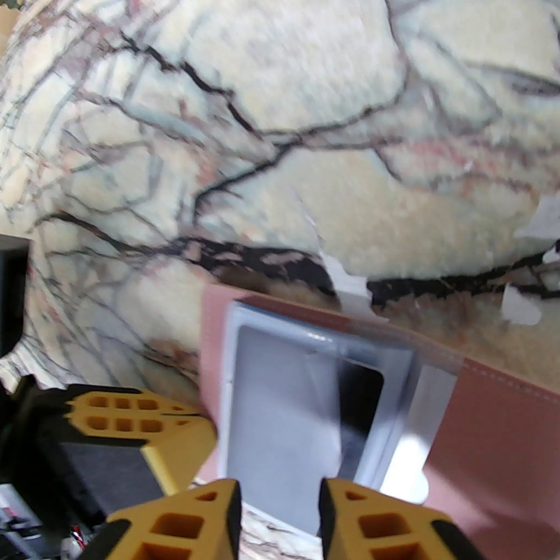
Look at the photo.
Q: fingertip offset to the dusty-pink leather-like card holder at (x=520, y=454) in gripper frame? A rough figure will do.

right 3 in, down 0 in, back 0 in

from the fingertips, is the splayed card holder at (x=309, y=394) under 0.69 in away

nope

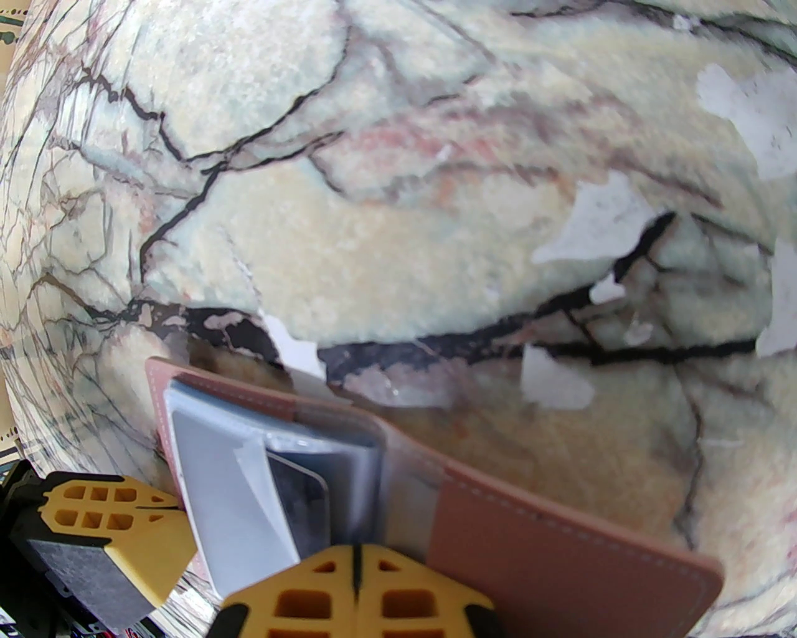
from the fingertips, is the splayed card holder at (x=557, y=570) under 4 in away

yep

